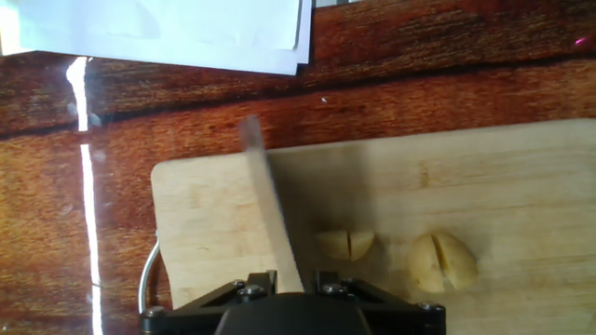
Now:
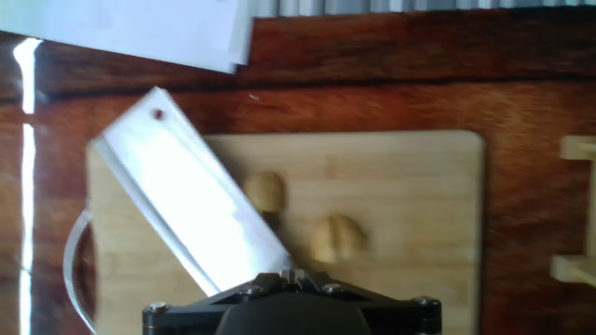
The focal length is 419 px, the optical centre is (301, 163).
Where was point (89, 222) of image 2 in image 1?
[158, 254]
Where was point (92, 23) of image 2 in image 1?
[142, 35]
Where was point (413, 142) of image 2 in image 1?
[521, 137]
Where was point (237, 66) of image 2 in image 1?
[299, 66]
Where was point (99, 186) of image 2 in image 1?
[164, 214]
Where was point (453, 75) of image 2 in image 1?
[563, 52]
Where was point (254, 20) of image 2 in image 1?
[319, 11]
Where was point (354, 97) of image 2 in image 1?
[442, 89]
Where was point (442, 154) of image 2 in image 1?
[560, 149]
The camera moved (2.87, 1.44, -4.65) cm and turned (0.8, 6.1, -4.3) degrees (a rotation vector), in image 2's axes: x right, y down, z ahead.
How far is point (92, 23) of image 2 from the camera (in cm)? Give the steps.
In image 1: (142, 35)
Lens distortion: small
Without the rotation = (142, 35) rotated by (-0.8, -6.1, 4.3) degrees = (100, 22)
Parallax in x = 100 − 92 = 8 px, too small to triangulate
Depth ≈ 36.1 cm
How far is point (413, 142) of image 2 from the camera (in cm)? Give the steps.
In image 1: (521, 137)
Lens distortion: small
Without the rotation = (521, 137) rotated by (-0.8, -6.1, 4.3) degrees = (468, 158)
Parallax in x = 468 − 413 = 55 px
Pixels from centre = 468 − 301 = 167 px
Depth = (focal length × move right − pixels from centre × move ahead) / parallax = (419 × 2.87 − 167 × (-4.65)) / 55 = (1202.53 − (-776.55)) / 55 = 1979.08 / 55 = 36.0 cm
